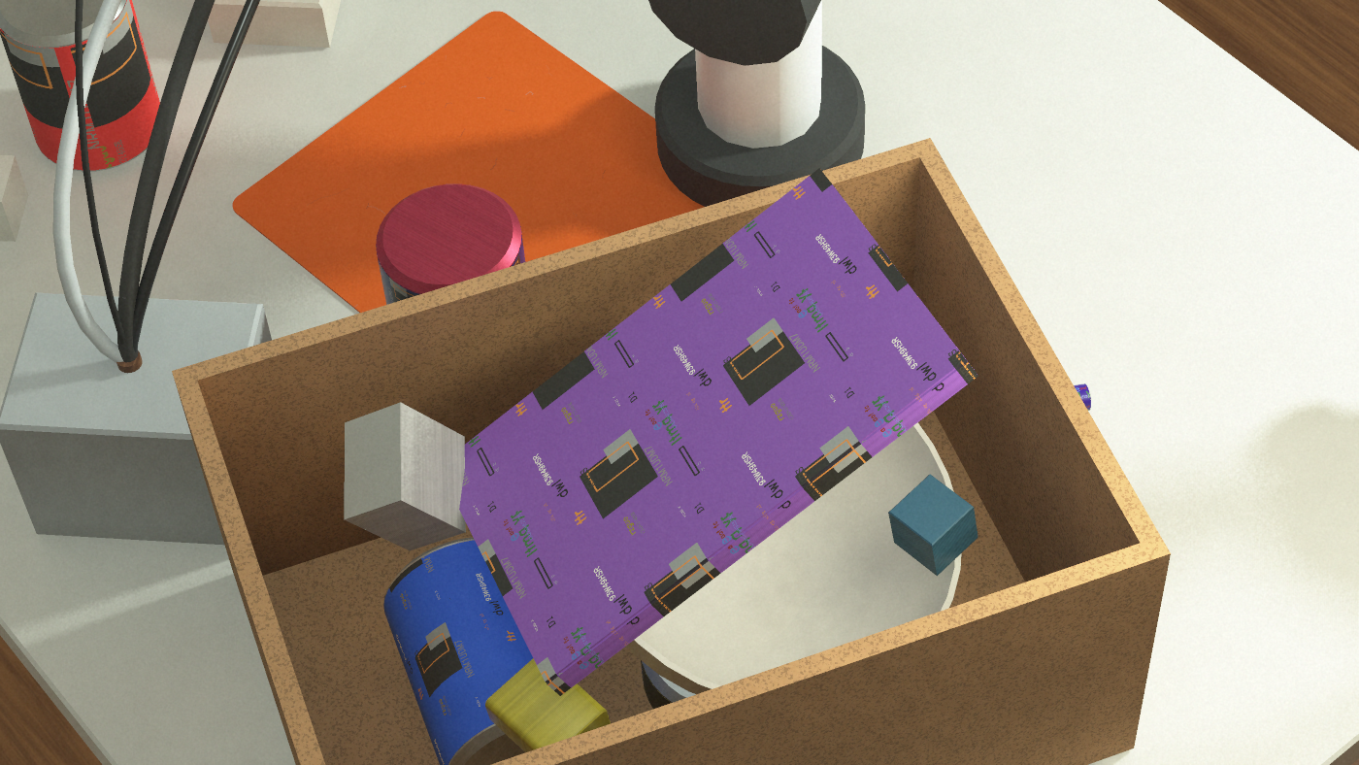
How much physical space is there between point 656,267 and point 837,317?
147 millimetres

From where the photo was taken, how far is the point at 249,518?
1.365 m

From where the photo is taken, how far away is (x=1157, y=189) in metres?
1.543

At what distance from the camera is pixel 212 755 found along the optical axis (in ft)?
4.425

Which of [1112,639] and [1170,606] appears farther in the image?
[1170,606]

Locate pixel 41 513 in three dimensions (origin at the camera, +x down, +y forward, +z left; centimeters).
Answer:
(6.7, 141.2, 32.6)

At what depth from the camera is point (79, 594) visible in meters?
1.408

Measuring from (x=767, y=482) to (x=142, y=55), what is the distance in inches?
21.73

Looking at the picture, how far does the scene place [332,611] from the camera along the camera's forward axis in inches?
54.77

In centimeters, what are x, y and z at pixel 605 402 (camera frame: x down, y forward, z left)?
(0.9, 125.4, 3.4)

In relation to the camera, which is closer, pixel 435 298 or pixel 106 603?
pixel 435 298

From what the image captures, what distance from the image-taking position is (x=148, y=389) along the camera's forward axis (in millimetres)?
1364

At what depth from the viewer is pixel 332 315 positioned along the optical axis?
1.511 m

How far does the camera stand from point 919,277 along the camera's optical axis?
140.0 centimetres

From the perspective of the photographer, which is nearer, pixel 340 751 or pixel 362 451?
pixel 362 451

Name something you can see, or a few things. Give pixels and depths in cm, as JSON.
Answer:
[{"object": "charger", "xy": [542, 711], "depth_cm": 124.2}]

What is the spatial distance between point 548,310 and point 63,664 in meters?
0.308

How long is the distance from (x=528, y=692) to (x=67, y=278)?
314 mm
